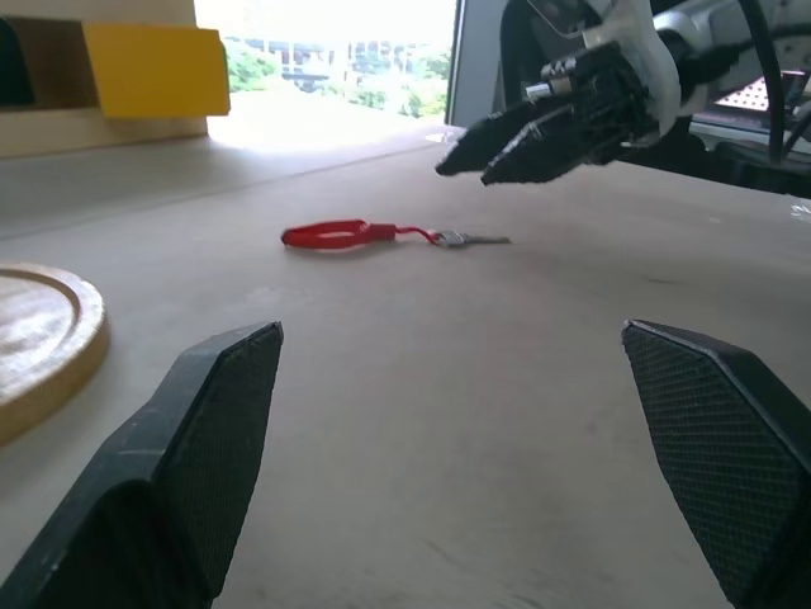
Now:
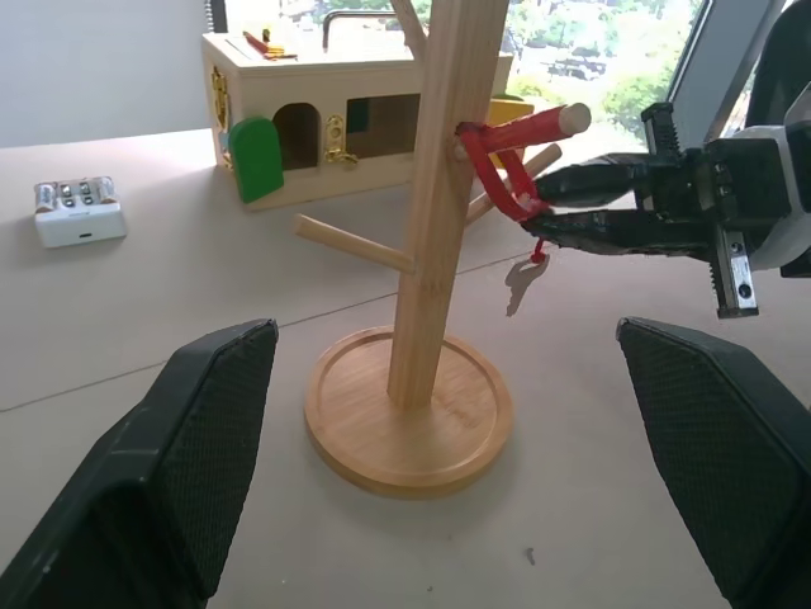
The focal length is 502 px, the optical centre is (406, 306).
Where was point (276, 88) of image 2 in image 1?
out of view
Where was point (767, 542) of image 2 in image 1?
on the gripper
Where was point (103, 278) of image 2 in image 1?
out of view
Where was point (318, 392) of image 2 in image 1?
out of view
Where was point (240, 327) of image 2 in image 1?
on the gripper
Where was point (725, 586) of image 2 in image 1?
on the gripper
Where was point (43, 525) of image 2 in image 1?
on the gripper
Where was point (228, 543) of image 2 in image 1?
on the gripper
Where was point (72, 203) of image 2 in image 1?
out of view
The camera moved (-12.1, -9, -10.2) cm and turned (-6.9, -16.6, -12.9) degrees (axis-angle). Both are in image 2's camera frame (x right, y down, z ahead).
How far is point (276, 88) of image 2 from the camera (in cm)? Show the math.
Same point in image 1: out of view, so can't triangulate
Depth ≈ 44.6 cm
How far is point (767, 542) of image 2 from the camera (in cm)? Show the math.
Same point in image 1: it moves with the camera, so can't triangulate
Depth ≈ 6.2 cm
